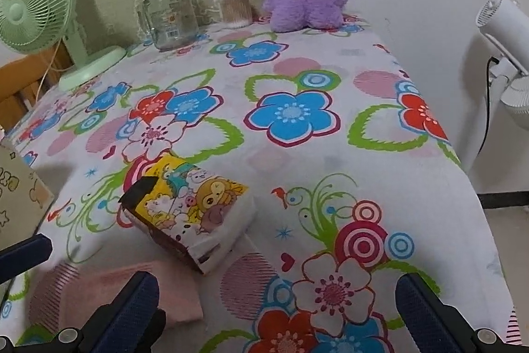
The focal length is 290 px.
Q1. Looking at the picture, what's the actual width of the yellow cartoon-animal tissue pack at pixel (189,208) in centimeters? Just the number.
A1. 5.0

Q2. What's the depth of the yellow cartoon-animal tissue pack at pixel (189,208) in this frame in centimeters? Just the number.
A2. 15.0

